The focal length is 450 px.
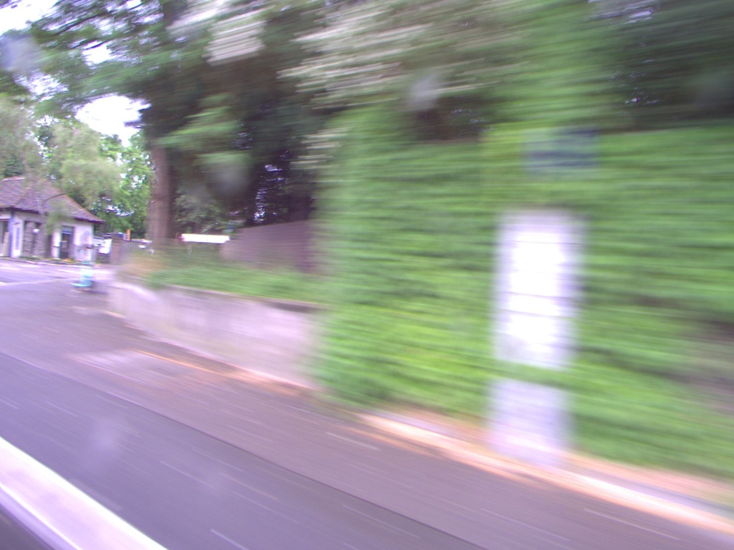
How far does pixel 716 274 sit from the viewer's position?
3.35 metres

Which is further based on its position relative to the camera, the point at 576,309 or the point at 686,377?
the point at 576,309

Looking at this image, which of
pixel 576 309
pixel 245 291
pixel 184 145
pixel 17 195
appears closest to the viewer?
pixel 576 309

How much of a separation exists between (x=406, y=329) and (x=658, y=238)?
227 centimetres

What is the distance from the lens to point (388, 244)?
15.4 ft

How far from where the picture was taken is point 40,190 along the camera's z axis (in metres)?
27.7

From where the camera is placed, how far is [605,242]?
3.77 meters

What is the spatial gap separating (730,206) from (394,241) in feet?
9.00

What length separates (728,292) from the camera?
3.24 m

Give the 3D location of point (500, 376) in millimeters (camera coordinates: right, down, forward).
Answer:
(1205, 889, 4087)

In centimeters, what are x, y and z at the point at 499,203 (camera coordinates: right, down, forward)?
(122, -63, 419)

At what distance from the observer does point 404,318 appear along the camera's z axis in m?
4.55

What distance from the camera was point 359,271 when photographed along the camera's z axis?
462 centimetres

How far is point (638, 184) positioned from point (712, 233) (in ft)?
2.05

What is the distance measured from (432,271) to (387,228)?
0.63 meters

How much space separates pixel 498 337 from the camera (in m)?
4.11

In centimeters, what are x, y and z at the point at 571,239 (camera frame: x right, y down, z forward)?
(175, -29, 390)

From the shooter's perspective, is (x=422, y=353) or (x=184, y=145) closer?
(x=422, y=353)

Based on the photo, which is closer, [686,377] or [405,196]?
[686,377]

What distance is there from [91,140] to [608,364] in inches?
1276

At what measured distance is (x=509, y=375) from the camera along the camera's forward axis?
12.5 ft

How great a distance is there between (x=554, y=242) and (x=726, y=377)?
1.59m

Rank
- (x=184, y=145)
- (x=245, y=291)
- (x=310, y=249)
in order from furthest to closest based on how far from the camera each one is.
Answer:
(x=310, y=249), (x=184, y=145), (x=245, y=291)
